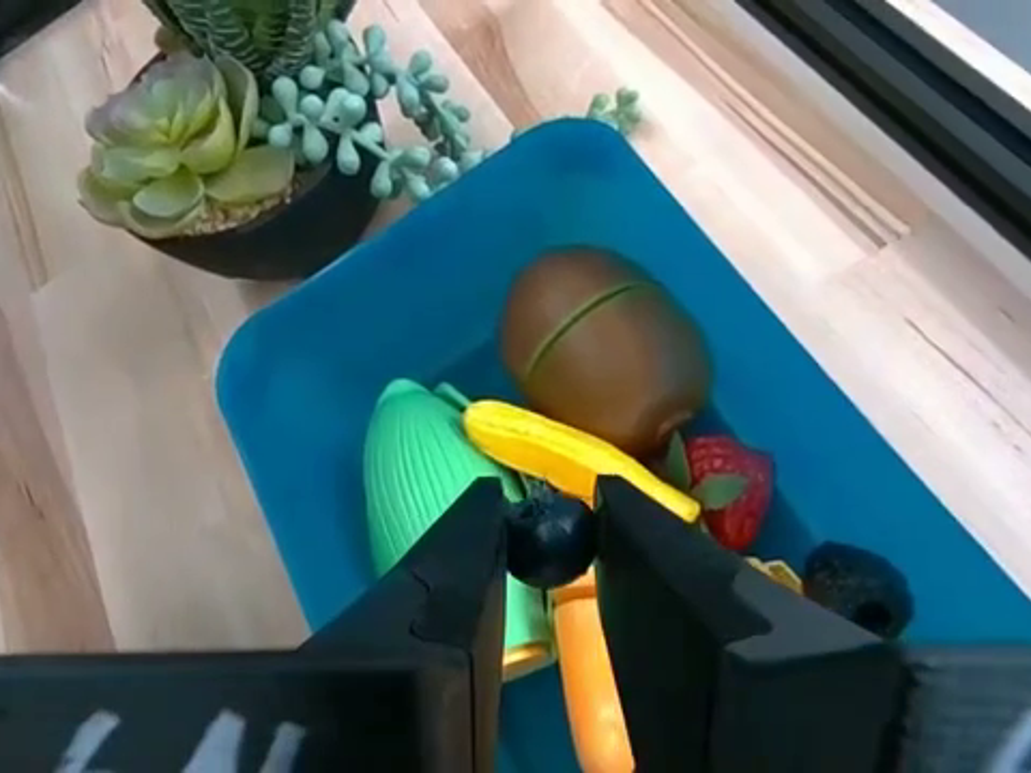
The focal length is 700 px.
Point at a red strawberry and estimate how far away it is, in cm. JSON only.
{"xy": [729, 488], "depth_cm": 17.6}
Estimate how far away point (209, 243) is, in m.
0.225
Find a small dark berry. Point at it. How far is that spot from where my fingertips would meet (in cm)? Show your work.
Where the fingertips would meet: at (558, 506), depth: about 10.9 cm
Small dark berry: at (546, 540), depth: about 9.8 cm
Ahead = object depth - fingertip depth = 9.8 - 10.9 = -1.1 cm
Right of the fingertips: about -0.3 cm
Down from the fingertips: about 0.3 cm
Straight-line distance = sqrt(ahead^2 + right^2 + down^2) = sqrt((-1.1)^2 + (-0.3)^2 + 0.3^2) = 1.2 cm
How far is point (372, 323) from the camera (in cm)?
21.1
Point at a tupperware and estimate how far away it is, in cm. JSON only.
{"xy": [295, 374], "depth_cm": 20.7}
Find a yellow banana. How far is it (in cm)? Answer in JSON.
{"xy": [568, 456], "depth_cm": 18.0}
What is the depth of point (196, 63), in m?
0.219
